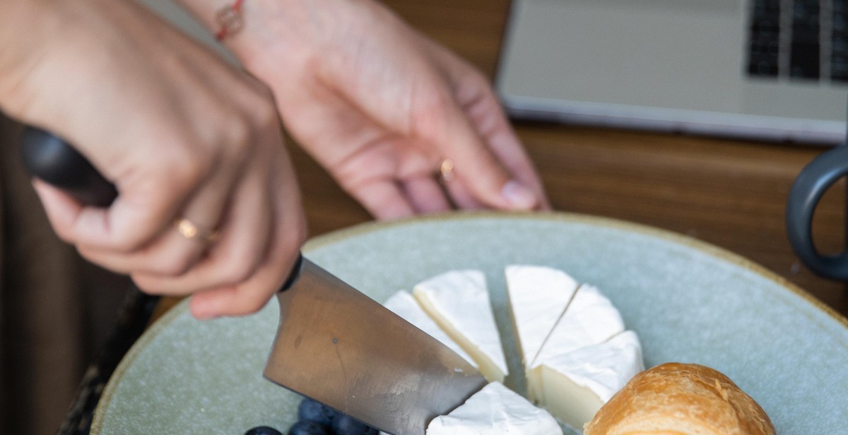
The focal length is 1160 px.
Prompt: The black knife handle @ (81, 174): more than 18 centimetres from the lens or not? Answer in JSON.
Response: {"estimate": true}

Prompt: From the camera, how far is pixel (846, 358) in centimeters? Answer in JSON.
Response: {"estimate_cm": 56.8}

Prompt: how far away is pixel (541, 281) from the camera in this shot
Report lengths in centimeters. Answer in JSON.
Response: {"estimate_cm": 62.5}

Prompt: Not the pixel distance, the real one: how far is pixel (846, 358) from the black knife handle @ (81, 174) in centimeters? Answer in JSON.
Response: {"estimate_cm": 37.1}

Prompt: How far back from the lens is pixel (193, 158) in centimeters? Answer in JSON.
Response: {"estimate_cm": 44.9}

